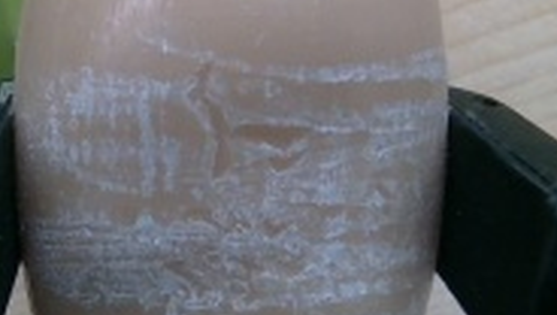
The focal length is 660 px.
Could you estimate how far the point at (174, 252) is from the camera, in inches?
approx. 2.8 inches
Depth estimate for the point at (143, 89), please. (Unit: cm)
approx. 6.5 centimeters
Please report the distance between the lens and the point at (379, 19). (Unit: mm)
approx. 68 millimeters
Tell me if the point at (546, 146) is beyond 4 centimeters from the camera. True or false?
true
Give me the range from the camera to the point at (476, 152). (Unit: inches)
approx. 3.2 inches
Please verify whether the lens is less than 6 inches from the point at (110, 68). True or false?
true
